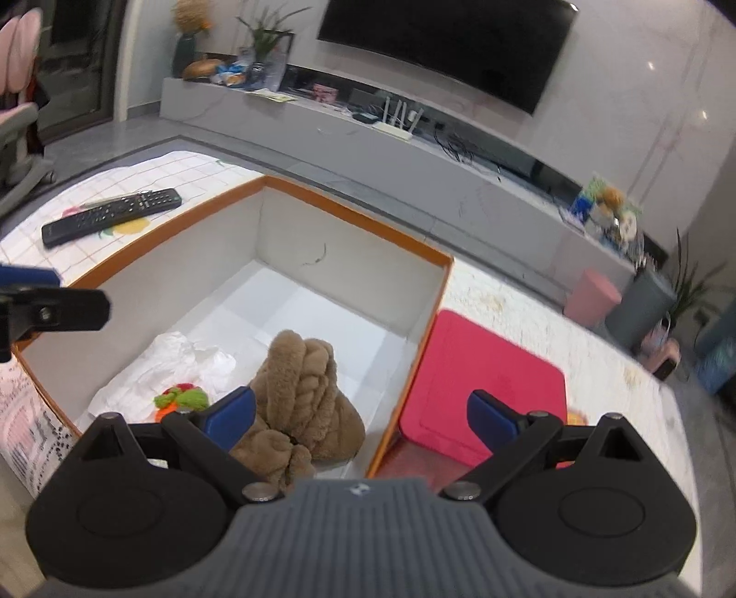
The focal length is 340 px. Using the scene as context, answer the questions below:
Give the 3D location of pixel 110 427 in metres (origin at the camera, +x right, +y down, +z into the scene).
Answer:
(-0.063, 0.029, 0.066)

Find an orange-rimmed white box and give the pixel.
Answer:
(354, 221)

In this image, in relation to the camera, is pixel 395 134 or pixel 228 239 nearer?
pixel 228 239

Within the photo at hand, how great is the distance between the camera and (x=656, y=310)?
1.175 meters

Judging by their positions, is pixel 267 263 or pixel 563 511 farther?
pixel 267 263

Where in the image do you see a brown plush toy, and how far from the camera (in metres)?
[304, 396], 0.216 metres

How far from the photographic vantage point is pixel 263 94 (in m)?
1.507

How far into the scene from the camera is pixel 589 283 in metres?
1.201

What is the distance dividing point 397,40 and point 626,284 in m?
1.644

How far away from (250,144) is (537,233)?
1.559m

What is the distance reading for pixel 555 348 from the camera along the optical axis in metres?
0.455

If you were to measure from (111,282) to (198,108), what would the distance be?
6.796 ft

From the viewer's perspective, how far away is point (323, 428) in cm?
23.2

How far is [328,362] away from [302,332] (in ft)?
0.282

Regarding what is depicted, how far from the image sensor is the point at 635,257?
1404 millimetres

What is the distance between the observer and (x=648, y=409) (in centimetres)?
42.6

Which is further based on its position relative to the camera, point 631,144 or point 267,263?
point 631,144

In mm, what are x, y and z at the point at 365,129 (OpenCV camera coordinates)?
(6, -848, 1468)

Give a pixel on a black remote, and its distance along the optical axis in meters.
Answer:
[111,215], 0.357 meters

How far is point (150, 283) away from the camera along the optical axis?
0.232 m

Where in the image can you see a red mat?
(483, 387)
